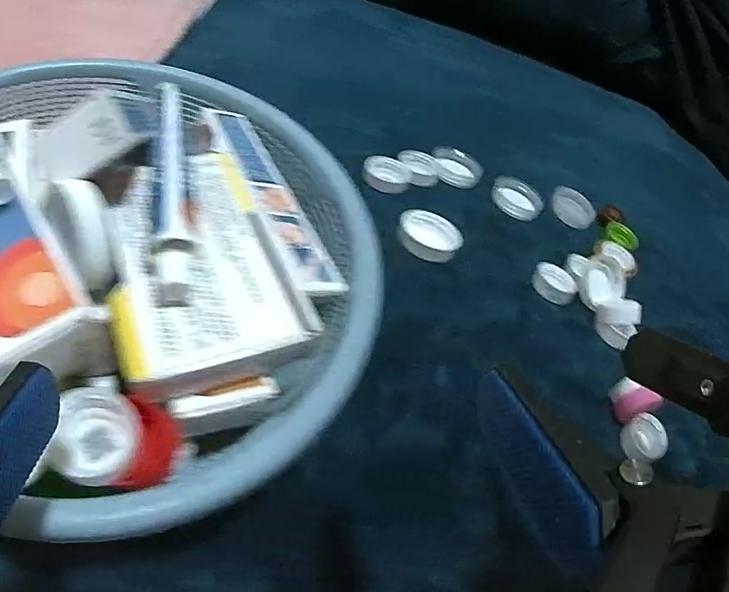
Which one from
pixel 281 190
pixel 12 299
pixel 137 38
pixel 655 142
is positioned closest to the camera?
pixel 12 299

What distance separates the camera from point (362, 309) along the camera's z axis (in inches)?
7.63

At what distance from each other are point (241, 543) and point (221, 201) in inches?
5.50

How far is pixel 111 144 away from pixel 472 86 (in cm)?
48.4

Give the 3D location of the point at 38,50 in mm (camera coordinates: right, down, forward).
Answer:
(-313, -235, 373)

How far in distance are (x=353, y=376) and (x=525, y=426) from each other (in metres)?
0.09

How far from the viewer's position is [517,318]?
312 millimetres

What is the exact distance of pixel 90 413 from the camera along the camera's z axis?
0.459 feet

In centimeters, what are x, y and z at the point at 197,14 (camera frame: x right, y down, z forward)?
(-18.9, -33.2, 50.6)

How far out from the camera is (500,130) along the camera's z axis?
1.592 ft

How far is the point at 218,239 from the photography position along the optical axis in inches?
7.10

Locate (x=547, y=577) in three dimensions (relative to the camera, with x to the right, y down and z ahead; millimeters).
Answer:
(93, 136, 204)

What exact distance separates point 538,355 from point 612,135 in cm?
41.6

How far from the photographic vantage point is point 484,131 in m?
0.47

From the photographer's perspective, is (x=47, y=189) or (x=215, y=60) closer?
(x=47, y=189)

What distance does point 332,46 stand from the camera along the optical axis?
528 millimetres

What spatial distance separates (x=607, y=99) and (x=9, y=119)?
74.2 centimetres

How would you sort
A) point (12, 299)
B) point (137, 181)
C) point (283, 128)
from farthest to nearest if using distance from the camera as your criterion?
point (283, 128)
point (137, 181)
point (12, 299)

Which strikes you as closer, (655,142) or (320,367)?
(320,367)

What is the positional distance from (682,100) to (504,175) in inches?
18.38

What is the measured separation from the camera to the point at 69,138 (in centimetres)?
14.9

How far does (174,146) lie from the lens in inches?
6.99

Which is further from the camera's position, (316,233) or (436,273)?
(436,273)
